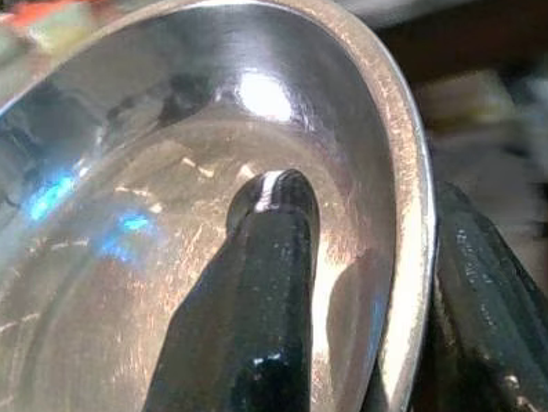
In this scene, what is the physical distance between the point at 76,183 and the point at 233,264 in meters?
0.13

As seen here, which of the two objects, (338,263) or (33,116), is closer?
(338,263)

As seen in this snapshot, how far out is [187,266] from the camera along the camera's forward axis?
0.507 ft

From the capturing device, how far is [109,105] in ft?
0.59

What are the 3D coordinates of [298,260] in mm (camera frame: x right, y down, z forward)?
(3, 7, 74)

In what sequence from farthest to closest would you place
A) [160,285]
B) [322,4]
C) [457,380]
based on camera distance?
[160,285], [322,4], [457,380]

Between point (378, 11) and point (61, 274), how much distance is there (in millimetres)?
355

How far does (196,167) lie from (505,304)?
0.12m

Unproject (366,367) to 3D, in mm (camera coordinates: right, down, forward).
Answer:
(12, 20, 69)

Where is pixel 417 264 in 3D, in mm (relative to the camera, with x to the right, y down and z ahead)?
(18, 7, 70)

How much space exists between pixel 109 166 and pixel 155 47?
45mm

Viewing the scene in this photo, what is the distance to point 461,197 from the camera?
83 millimetres

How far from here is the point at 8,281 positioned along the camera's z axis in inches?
7.29

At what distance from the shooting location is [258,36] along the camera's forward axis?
0.14 metres

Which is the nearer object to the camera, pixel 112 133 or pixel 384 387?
pixel 384 387

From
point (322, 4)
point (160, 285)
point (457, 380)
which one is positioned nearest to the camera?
point (457, 380)

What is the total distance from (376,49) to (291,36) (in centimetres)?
3.4

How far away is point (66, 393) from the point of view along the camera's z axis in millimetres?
155

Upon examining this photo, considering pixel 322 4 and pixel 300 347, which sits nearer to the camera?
pixel 300 347

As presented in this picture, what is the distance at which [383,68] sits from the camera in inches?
3.76

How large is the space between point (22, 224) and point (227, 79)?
84 mm

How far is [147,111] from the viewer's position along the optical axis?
0.18 m

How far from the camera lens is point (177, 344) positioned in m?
0.07
